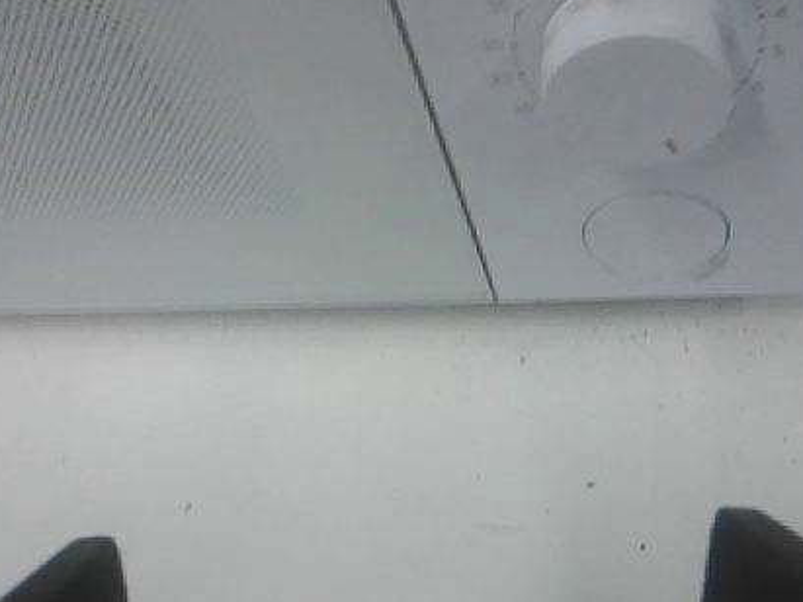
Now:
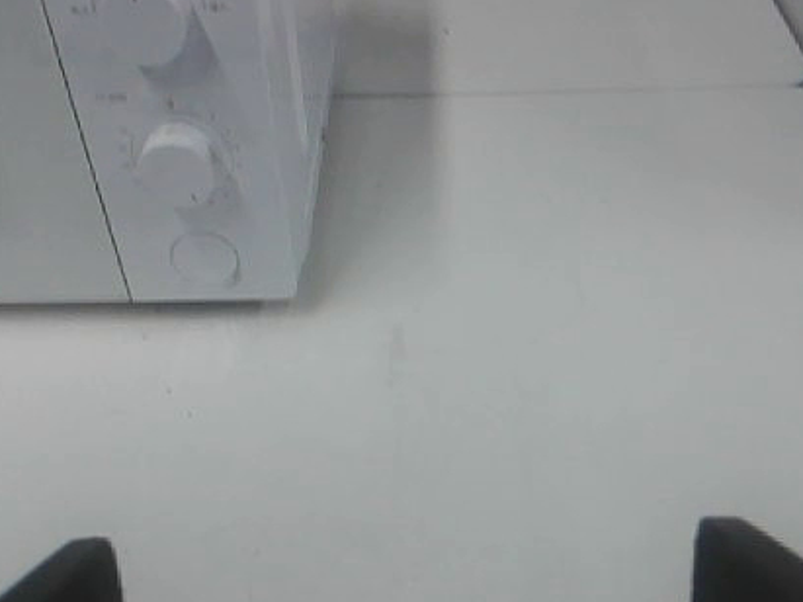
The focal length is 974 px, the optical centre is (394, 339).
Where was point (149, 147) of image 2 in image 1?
[568, 42]
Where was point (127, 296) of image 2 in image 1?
[490, 294]
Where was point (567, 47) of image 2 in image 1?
out of view
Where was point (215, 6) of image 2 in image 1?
out of view
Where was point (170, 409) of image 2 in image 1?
[604, 555]
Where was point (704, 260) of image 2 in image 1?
out of view
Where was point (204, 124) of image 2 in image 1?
out of view
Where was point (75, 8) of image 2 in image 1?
out of view
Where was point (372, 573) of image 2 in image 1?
out of view
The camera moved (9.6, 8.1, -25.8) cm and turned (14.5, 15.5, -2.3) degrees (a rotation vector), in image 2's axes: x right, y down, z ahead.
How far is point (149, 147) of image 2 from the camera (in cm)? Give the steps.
Match in image 1: (568, 42)
Lens distortion: small
With the camera's turn undone = (568, 42) rotated by (-14.5, -15.5, 2.3) degrees = (306, 302)
Shift in x = 306 - 149 = 157 px
Pixels from centre = 306 - 394 = -88 px
Depth = (focal length · move right - pixels from centre · move ahead) / shift = (974 · 9.6 - (-88) · (-25.8)) / 157 = (9350.4 - 2270.4) / 157 = 7080 / 157 = 45.1 cm
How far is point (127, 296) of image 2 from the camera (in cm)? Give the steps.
Match in image 1: (490, 294)
Lens distortion: small
With the camera's turn undone = (490, 294) rotated by (-14.5, -15.5, 2.3) degrees = (219, 544)
Shift in y = 544 - 296 = 248 px
Pixels from centre = 544 - 339 = 205 px
Depth = (focal length · move down - pixels from centre · move ahead) / shift = (974 · 8.1 - 205 · (-25.8)) / 248 = (7889.4 - (-5289)) / 248 = 13178.4 / 248 = 53.1 cm
